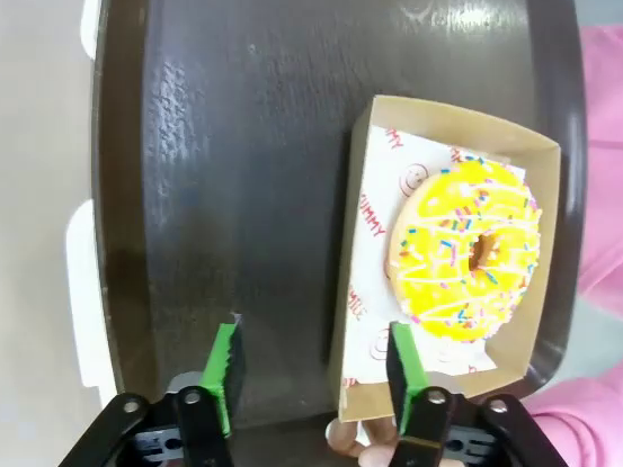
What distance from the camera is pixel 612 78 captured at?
0.338m

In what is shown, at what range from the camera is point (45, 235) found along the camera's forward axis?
12.52 inches

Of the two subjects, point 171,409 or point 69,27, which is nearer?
point 171,409

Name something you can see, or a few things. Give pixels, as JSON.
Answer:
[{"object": "yellow donut", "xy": [468, 249]}]

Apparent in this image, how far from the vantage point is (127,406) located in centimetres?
9.5

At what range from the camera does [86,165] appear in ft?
1.060

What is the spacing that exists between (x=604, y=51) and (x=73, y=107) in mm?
561

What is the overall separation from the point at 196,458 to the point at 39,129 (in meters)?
0.346

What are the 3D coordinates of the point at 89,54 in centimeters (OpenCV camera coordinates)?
(-19.0, -15.4, 28.8)

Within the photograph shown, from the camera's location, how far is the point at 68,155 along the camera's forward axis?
0.316m

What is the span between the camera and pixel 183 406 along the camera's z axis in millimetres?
95

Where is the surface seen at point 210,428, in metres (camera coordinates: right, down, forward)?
(-0.024, 0.047, 0.089)

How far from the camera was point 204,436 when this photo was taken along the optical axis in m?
0.085

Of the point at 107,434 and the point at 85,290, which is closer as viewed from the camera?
the point at 107,434

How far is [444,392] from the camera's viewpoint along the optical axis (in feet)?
0.344

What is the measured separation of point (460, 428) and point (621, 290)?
41.2 cm

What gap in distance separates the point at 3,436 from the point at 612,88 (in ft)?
2.554
